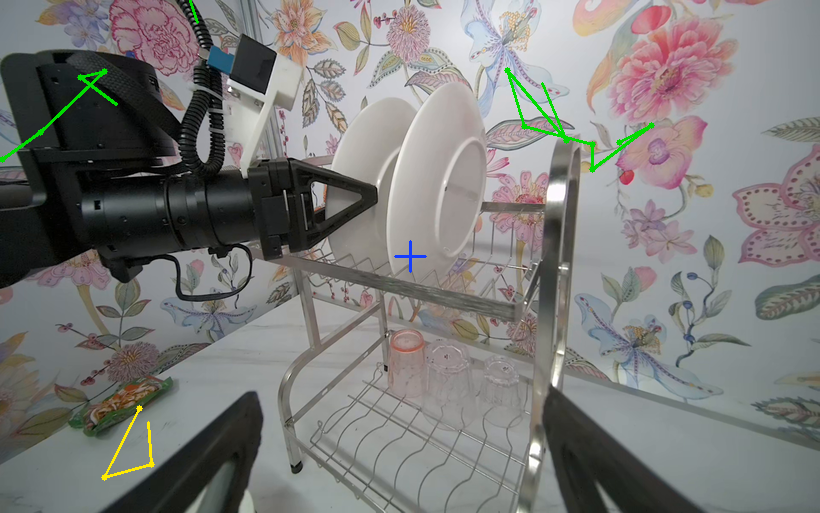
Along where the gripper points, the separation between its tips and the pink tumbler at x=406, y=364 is 10 in.
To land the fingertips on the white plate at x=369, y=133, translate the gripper 1 in to the left, 2 in up and 9 in forward.
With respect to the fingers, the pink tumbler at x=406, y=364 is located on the right.
